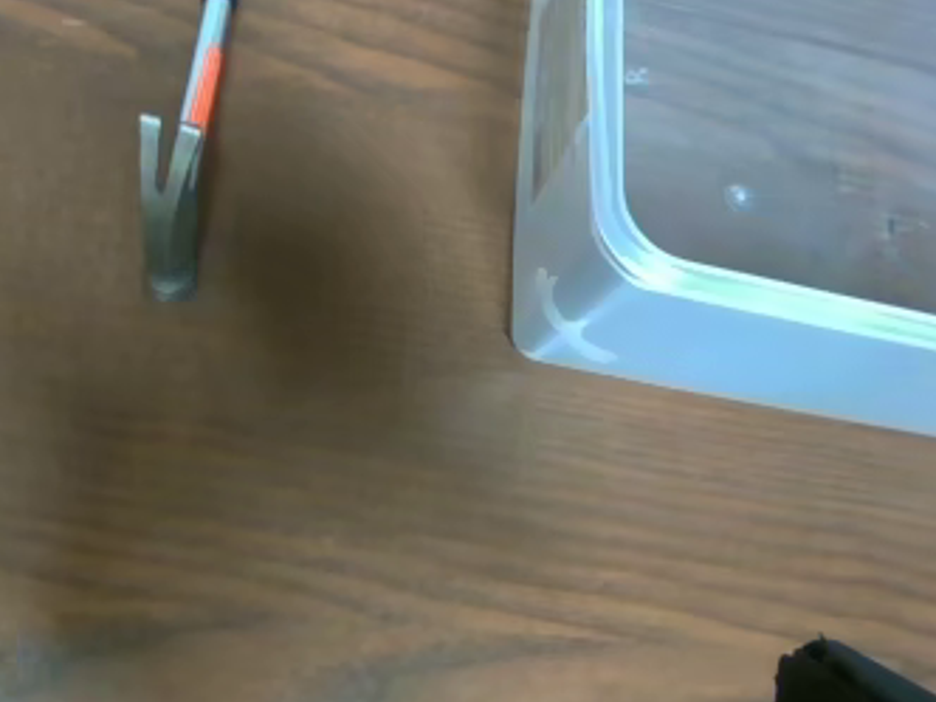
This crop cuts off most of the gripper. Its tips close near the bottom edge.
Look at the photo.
Q: how far are the fingertips from the container at <875, 193>, in millimeters? Return JSON.
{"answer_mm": 342}

